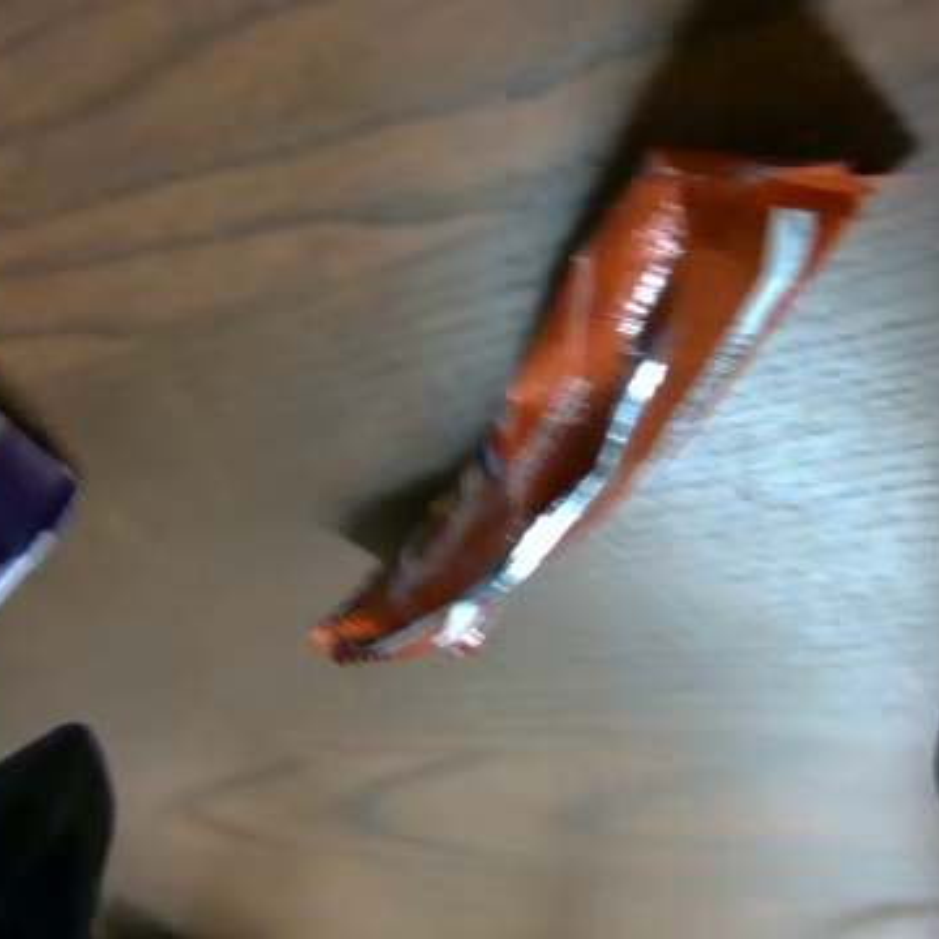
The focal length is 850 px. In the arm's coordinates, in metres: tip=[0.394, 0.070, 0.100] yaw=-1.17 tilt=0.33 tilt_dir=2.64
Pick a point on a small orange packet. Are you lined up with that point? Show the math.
Small orange packet: at (723, 225)
Where the gripper would land: (611, 407)
Error right in the picture ~ 0.015 m
Error up in the picture ~ 0.035 m
Picture right, in the arm's axes = (cos(yaw), sin(yaw)) = (cos(-1.17), sin(-1.17)) = (0.390, -0.921)
Picture up, in the arm's axes = (-sin(yaw), cos(yaw)) = (0.921, 0.390)
Move = error right * picture right + error up * picture up = 0.015 * (0.390, -0.921) + 0.035 * (0.921, 0.390) = (0.038, 0.000) m
Target = tip + move = (0.394, 0.070) + (0.038, 0.000) = (0.432, 0.070) m
Length of the move = sqrt(0.038**2 + 0.000**2) = 0.038 m
Lined up (within 0.02 m)? 0.038 >= 0.02, so no
